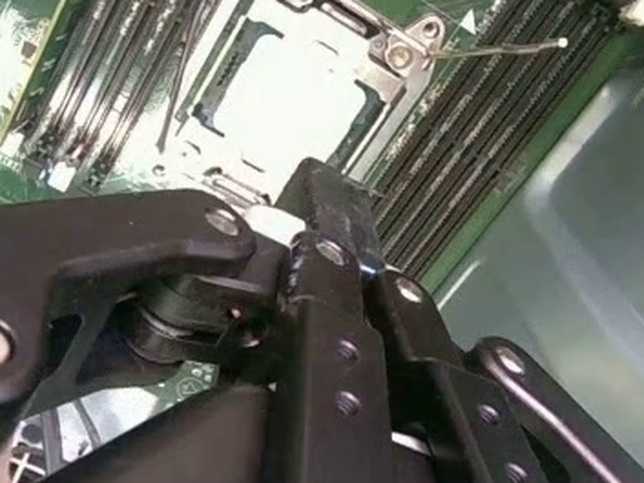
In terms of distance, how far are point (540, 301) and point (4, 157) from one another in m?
0.20

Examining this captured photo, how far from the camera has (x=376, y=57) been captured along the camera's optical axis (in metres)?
0.25

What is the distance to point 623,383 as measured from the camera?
0.19 meters

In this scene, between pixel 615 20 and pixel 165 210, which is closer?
pixel 165 210

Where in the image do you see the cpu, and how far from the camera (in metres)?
(285, 90), 0.251 metres

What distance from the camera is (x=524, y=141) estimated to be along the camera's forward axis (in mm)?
268

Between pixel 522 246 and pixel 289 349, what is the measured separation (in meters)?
0.19

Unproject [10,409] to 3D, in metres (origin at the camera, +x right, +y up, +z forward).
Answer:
(-0.029, -0.016, 0.065)

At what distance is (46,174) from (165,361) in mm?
169

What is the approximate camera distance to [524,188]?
27.9cm

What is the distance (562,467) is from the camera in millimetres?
108

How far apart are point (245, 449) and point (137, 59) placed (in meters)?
0.20

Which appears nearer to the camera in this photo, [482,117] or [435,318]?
[435,318]

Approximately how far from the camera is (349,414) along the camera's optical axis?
82 millimetres

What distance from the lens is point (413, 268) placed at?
290mm

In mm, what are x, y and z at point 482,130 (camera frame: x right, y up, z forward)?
(58, 41, 267)

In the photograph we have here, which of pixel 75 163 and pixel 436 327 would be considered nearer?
pixel 436 327

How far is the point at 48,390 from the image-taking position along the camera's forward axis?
92mm
